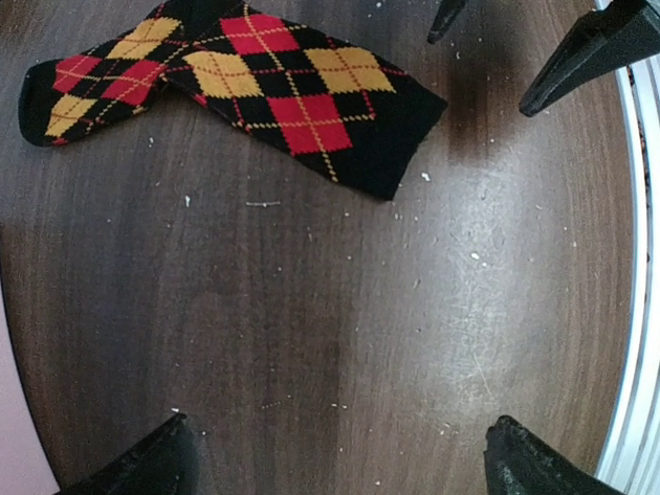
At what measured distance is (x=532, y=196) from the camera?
181 mm

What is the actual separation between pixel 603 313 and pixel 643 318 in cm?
4.3

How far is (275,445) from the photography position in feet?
0.578

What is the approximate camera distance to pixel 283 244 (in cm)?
18.3

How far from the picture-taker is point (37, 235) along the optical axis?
18.8 centimetres

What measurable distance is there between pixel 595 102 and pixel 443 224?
0.503 feet

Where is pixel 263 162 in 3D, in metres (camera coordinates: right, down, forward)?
(-0.036, -0.046, 0.186)

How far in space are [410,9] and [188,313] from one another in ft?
0.758

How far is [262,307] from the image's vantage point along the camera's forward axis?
0.181 meters

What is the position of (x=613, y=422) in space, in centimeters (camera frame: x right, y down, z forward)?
(19.8, 12.0, 16.9)

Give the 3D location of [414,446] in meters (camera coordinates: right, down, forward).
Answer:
(0.047, 0.112, 0.174)

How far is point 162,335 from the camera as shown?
0.182 metres

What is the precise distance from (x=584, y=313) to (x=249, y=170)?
21.6 centimetres

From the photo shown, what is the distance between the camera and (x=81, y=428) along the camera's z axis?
179 mm

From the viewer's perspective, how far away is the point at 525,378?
0.573 feet

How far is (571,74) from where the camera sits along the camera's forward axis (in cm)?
11.4

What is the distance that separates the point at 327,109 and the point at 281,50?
0.165 ft

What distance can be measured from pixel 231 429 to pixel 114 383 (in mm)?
80
